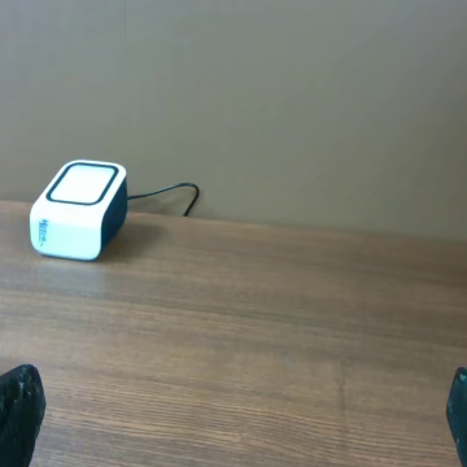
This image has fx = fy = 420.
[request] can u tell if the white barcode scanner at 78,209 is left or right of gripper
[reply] left
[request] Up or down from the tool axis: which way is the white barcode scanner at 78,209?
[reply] down
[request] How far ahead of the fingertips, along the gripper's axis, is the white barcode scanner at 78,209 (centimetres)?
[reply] 38.7 centimetres
